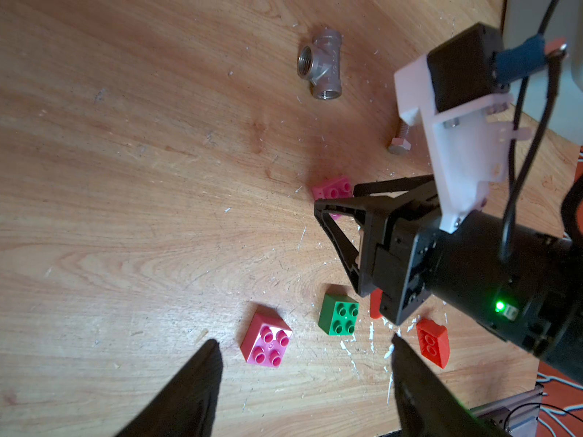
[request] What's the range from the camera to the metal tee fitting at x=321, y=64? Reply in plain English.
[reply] I'd say 0.198m.
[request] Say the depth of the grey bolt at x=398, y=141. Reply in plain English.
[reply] I'd say 0.257m.
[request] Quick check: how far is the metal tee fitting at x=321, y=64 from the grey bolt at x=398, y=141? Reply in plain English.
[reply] Looks like 0.116m.
